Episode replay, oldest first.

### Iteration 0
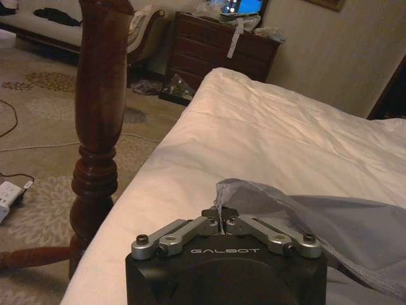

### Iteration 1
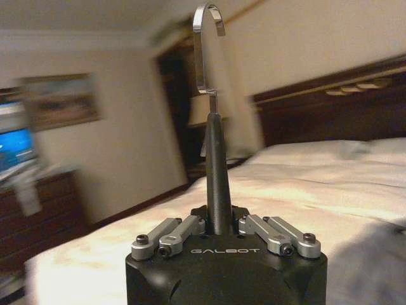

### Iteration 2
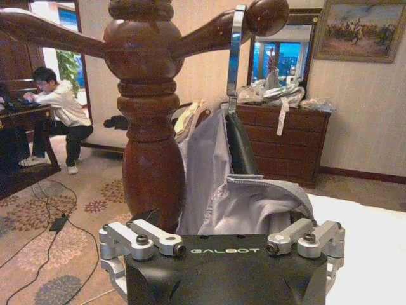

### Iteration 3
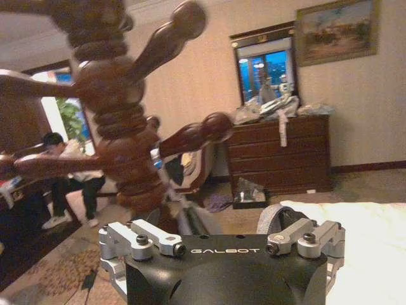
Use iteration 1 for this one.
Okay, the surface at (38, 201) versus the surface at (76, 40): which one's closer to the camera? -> surface at (38, 201)

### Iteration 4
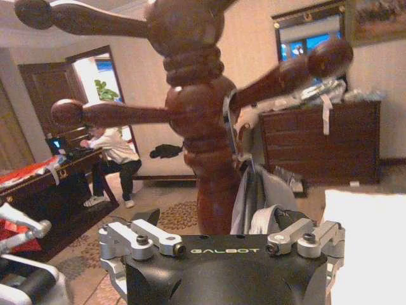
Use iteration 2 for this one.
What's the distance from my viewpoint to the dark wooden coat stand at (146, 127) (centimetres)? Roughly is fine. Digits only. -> 29
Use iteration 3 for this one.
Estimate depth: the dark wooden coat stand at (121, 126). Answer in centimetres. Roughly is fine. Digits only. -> 30
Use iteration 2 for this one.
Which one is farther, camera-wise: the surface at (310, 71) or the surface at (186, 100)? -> surface at (186, 100)
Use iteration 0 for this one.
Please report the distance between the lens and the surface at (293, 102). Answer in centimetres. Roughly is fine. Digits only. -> 122
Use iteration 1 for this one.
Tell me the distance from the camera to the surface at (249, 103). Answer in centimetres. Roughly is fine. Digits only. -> 249
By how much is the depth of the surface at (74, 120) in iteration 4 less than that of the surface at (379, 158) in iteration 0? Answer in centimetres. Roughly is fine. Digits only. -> 52
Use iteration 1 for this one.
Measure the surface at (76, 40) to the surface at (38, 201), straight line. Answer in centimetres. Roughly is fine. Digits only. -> 207
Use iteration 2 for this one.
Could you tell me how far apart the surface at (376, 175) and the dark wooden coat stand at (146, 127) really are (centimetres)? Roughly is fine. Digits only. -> 371
